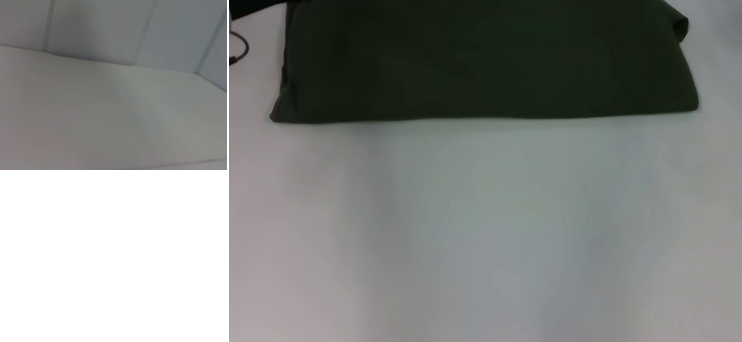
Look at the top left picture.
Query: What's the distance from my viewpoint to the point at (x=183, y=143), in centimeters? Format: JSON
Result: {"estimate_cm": 51.0}
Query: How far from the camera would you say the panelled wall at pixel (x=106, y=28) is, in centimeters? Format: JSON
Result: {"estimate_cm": 85.5}
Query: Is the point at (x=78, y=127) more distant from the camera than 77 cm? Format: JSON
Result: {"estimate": false}
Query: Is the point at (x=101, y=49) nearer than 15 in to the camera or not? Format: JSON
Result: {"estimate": false}
